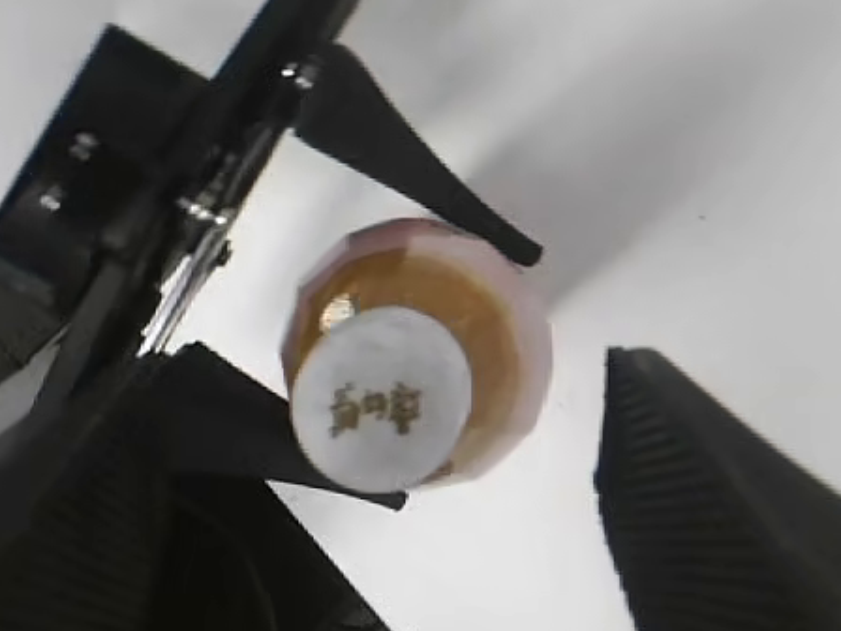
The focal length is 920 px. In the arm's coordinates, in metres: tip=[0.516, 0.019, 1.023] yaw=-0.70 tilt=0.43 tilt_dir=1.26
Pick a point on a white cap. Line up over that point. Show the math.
White cap: pixel (383, 385)
Where the gripper would land: (416, 373)
Gap right in the picture ~ -0.006 m
Gap up in the picture ~ -0.002 m
Picture right, in the arm's axes = (cos(yaw), sin(yaw)) = (cos(-0.70), sin(-0.70)) = (0.765, -0.644)
Picture up, in the arm's axes = (-sin(yaw), cos(yaw)) = (0.644, 0.765)
Move = gap right * picture right + gap up * picture up = -0.006 * (0.765, -0.644) + (-0.002) * (0.644, 0.765) = (-0.006, 0.002) m
New position = tip + move = (0.516, 0.019) + (-0.006, 0.002) = (0.510, 0.021) m
Distance to move = sqrt((-0.006)**2 + 0.002**2) = 0.006 m
Lined up before moving (within 0.02 m)? 0.006 < 0.02, so yes
